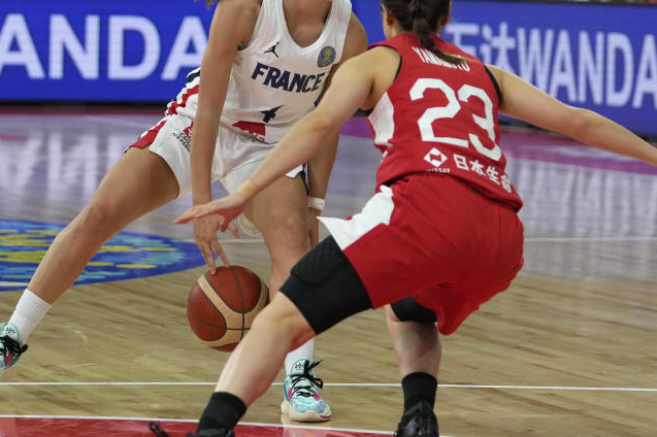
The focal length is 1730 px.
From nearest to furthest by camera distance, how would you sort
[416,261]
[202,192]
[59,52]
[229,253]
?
1. [416,261]
2. [202,192]
3. [229,253]
4. [59,52]

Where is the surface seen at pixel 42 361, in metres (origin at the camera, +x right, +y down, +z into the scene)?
(-1.09, 0.55, 6.64)

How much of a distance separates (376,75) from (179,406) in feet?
5.21

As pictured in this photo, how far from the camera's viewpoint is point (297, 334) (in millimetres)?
4601

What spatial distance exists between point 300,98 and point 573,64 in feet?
38.3

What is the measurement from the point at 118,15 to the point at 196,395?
44.8 feet

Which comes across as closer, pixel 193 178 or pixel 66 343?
pixel 193 178

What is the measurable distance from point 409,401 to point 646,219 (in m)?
6.88

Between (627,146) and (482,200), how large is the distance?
0.53 meters

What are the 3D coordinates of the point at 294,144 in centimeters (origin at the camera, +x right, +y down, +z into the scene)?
(-9, -20, 463)

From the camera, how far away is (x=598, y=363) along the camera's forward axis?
6.81 metres

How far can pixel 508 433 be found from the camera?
18.2 ft

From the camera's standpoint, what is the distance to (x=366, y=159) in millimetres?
15194

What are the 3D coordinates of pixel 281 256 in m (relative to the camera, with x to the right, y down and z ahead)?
(-0.16, 0.12, 5.74)

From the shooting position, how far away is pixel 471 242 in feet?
15.4

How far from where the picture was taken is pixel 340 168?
1429 centimetres

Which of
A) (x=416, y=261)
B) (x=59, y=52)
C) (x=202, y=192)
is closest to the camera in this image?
(x=416, y=261)

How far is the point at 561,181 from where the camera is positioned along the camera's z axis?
13.8 m

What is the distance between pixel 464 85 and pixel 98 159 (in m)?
9.97

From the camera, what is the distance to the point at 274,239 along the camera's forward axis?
5762mm

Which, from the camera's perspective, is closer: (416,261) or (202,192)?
(416,261)

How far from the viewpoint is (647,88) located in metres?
16.6
